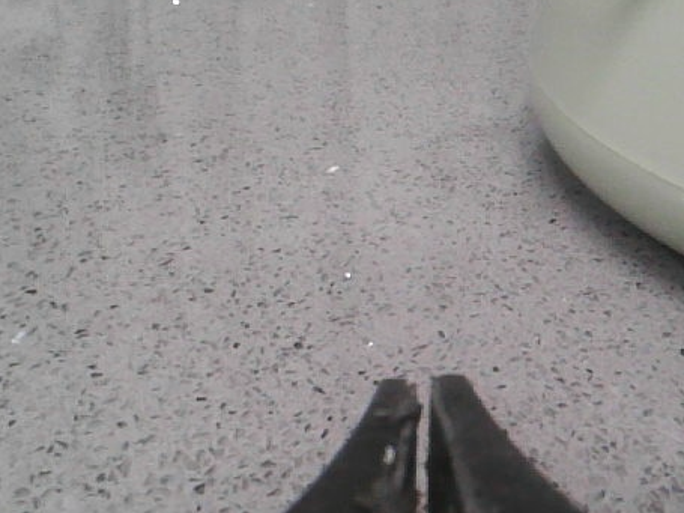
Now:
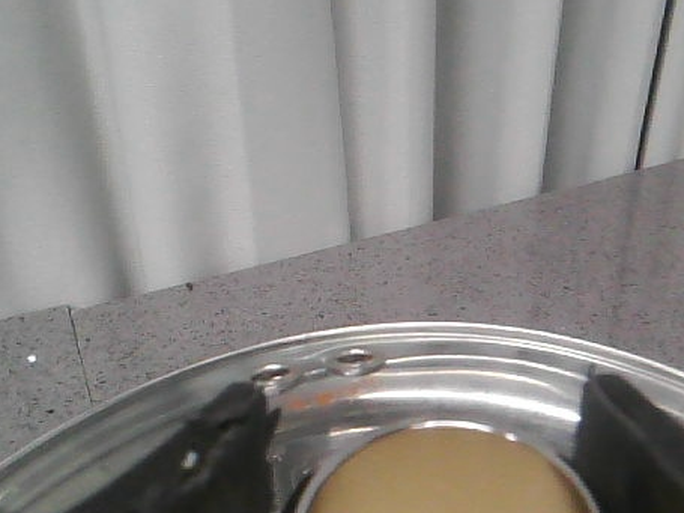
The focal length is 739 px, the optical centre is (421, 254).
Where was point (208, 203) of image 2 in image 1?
out of view
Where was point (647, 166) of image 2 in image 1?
out of view
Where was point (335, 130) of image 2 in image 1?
out of view
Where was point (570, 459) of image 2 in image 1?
moved
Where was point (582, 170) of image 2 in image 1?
out of view
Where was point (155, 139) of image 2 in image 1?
out of view
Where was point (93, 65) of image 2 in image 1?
out of view
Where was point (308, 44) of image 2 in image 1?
out of view
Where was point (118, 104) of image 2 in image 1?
out of view
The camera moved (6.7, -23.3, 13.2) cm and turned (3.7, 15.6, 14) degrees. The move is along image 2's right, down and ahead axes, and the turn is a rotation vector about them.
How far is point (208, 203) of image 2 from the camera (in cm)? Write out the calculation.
In image 1: out of view, so can't triangulate
Estimated depth ≈ 50.3 cm
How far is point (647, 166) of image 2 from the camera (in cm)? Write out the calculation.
In image 1: out of view, so can't triangulate
Estimated depth ≈ 71.1 cm
